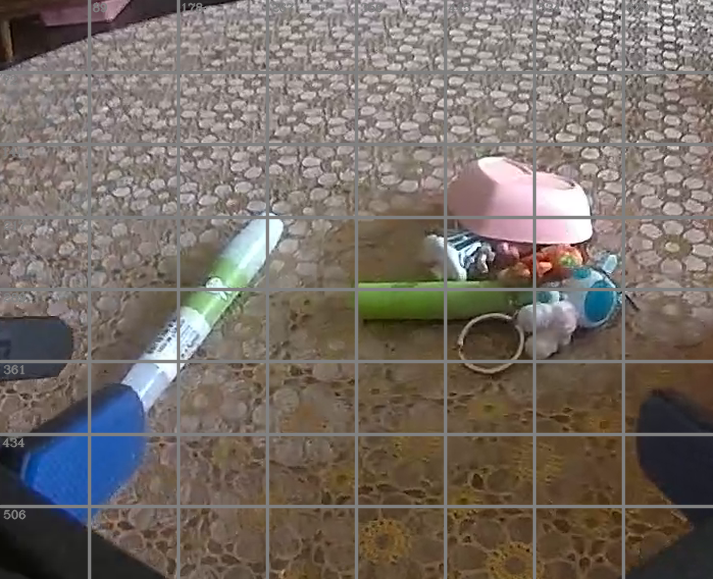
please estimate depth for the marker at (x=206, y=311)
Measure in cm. Roughly 34.8 centimetres
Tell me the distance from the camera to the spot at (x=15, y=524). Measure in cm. Roughly 6.9 centimetres
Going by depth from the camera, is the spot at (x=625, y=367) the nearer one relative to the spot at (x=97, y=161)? Yes
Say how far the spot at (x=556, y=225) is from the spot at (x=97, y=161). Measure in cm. Roughly 31.0 centimetres
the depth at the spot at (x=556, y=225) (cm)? Roughly 34.3 centimetres
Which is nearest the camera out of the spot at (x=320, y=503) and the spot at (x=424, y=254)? The spot at (x=320, y=503)
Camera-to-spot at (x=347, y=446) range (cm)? Roughly 30.0 centimetres
